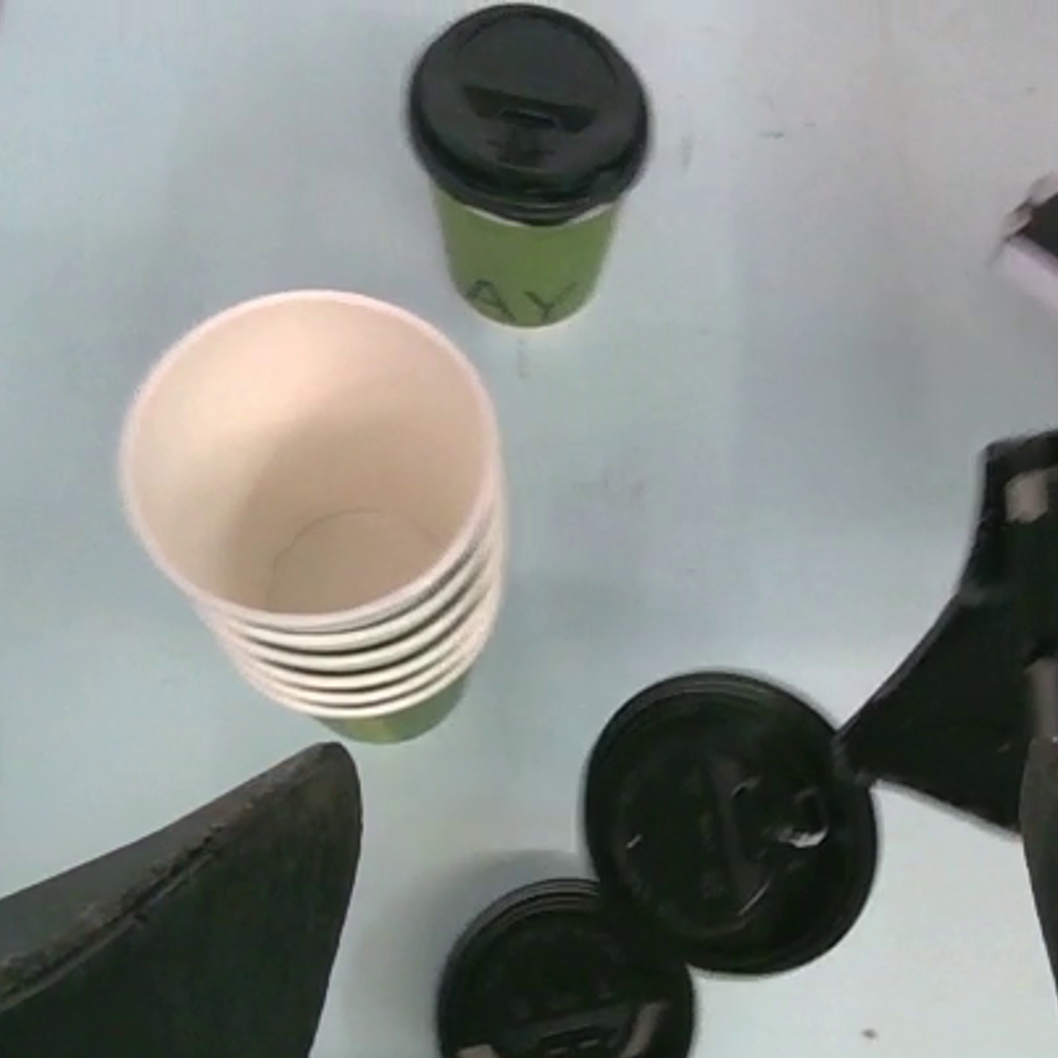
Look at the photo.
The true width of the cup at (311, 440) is 8.6 centimeters.
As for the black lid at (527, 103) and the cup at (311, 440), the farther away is the black lid.
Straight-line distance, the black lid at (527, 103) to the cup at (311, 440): 15.9 centimeters.
